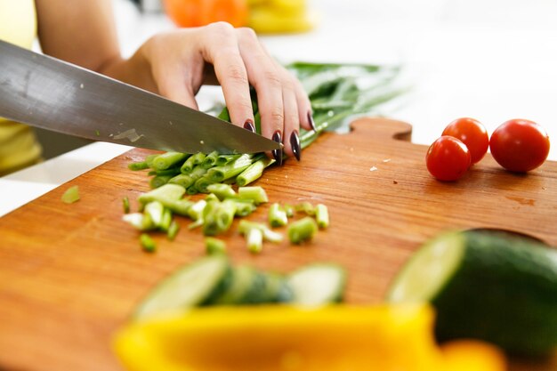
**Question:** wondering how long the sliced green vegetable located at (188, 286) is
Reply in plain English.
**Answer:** About 4.2 centimetres, I think.

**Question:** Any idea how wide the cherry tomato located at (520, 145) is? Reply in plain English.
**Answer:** About 3.1 centimetres, judging by the image.

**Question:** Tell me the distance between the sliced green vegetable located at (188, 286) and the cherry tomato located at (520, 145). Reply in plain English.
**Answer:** Around 24.1 centimetres.

